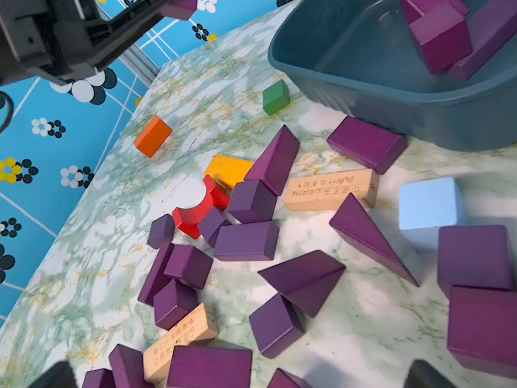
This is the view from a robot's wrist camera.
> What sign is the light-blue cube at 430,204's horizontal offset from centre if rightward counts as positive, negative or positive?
positive
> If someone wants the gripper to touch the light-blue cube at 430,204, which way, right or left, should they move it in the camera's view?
right
